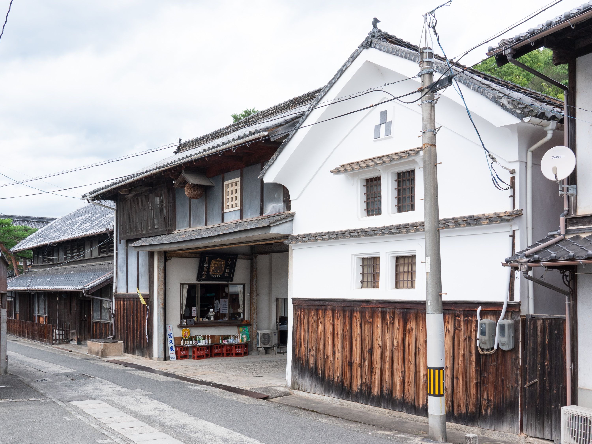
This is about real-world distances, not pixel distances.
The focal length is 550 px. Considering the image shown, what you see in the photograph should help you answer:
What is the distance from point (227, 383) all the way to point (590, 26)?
11.8 meters

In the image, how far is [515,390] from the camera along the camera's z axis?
29.1 ft

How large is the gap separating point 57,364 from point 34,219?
1501 inches

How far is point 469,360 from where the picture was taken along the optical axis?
31.3 feet

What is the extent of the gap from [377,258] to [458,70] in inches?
173

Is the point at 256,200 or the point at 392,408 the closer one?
the point at 392,408

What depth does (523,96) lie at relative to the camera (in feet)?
33.6

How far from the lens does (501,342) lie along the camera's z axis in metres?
8.95

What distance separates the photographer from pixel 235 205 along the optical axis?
16.8 m

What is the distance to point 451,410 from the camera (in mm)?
9797

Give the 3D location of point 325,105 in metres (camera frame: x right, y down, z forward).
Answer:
(0.67, -2.67, 12.49)

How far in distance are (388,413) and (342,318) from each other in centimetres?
231

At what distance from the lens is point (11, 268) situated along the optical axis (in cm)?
4094

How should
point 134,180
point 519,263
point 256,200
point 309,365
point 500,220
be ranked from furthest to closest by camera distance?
point 134,180 → point 256,200 → point 309,365 → point 500,220 → point 519,263

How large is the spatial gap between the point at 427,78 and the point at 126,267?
16722 mm

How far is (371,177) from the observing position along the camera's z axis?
482 inches

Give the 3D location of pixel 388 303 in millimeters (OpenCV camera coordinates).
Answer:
(1901, 1670, 11242)

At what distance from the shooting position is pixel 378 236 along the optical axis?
1159cm

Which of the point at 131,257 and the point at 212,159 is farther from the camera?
the point at 131,257

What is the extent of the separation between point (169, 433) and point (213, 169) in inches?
393

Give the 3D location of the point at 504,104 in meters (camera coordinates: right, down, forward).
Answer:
(3.44, -1.94, 9.00)

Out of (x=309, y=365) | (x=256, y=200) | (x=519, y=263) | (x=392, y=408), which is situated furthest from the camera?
(x=256, y=200)

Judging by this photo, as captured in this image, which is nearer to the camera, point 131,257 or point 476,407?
point 476,407
